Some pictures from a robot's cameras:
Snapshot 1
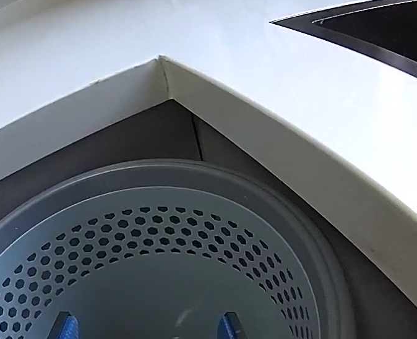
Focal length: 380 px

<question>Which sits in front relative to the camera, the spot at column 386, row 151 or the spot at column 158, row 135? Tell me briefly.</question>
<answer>It's the spot at column 386, row 151.</answer>
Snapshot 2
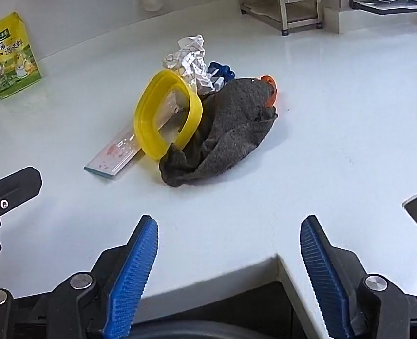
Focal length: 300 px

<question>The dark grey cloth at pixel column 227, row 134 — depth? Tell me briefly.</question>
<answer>Roughly 22.1 cm.</answer>
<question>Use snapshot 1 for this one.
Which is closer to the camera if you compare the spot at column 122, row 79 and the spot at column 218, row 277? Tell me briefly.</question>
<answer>The spot at column 122, row 79 is nearer.</answer>
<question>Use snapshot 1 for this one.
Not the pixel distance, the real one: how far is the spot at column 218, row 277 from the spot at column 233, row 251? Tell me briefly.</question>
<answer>4.2 cm or so.</answer>
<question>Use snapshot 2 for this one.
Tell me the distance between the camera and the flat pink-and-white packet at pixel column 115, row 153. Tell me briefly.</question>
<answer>Roughly 28.8 cm.</answer>
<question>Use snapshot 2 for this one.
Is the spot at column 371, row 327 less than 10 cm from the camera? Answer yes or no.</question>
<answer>Yes</answer>
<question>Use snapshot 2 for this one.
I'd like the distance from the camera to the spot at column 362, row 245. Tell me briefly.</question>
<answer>It's 16.5 cm away.</answer>
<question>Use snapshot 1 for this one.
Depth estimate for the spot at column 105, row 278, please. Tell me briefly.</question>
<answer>The spot at column 105, row 278 sits about 32.4 cm away.</answer>
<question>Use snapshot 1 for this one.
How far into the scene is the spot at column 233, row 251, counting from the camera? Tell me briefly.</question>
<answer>That's 28.3 cm.</answer>
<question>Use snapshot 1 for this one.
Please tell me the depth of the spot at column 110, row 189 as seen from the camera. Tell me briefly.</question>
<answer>28.2 cm or so.</answer>
